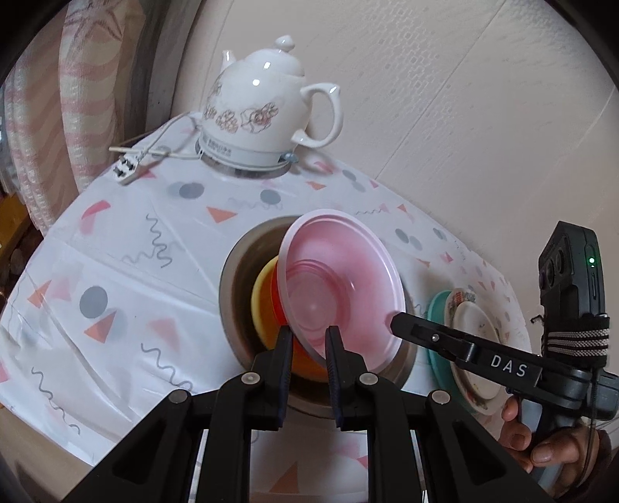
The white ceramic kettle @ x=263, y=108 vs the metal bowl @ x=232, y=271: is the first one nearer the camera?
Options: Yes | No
No
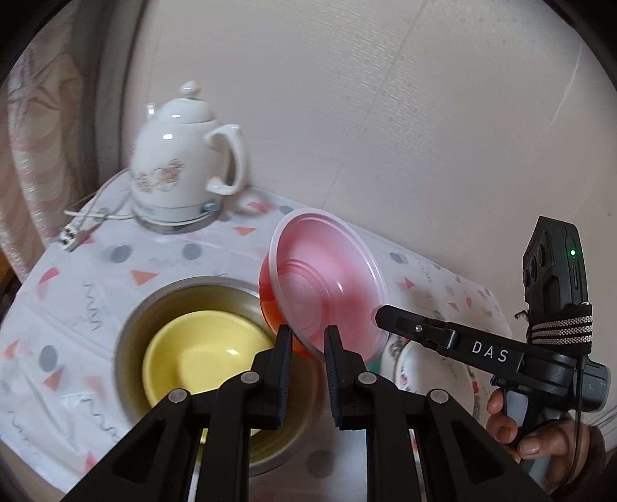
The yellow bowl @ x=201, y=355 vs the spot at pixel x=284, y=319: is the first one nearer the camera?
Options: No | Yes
No
